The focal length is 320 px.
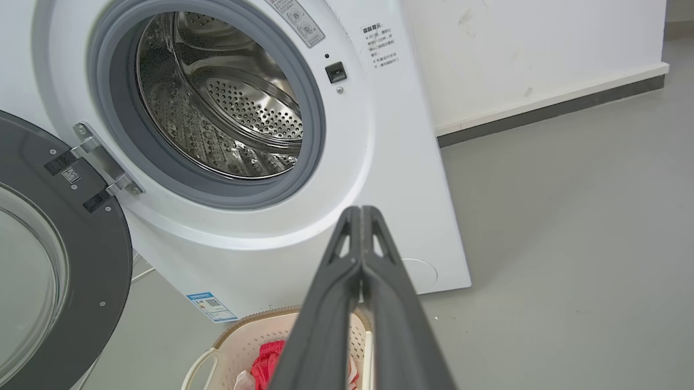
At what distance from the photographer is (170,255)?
64.5 centimetres

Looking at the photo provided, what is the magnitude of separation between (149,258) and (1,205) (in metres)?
0.28

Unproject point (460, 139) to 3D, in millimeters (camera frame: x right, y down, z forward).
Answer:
(379, -185, 1068)

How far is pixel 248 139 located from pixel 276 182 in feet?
1.40

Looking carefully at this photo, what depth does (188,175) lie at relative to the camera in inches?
23.04

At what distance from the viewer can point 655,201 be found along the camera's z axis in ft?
2.08

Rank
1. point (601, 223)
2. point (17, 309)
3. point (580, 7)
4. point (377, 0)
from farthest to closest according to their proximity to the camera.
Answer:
point (580, 7), point (601, 223), point (17, 309), point (377, 0)

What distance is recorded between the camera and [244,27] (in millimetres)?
388

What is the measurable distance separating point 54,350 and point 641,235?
1.02 metres

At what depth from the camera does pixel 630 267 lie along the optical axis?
55.8 cm

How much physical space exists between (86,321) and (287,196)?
1.202ft

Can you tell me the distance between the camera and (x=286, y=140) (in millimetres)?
915

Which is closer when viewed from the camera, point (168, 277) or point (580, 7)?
point (168, 277)

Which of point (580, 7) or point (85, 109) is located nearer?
point (85, 109)

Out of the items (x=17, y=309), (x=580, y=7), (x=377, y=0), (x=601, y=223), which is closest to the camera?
(x=377, y=0)

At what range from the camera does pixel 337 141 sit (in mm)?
472

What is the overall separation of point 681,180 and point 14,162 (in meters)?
1.19

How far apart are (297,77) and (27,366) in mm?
552

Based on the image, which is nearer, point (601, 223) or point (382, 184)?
point (382, 184)

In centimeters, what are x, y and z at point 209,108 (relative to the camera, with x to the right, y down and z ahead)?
(-37.5, -23.5, 88.0)

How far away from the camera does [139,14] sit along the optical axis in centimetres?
39.5

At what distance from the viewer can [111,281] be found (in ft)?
1.72

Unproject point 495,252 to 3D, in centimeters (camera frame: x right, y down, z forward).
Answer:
(32.4, 12.6, 69.4)
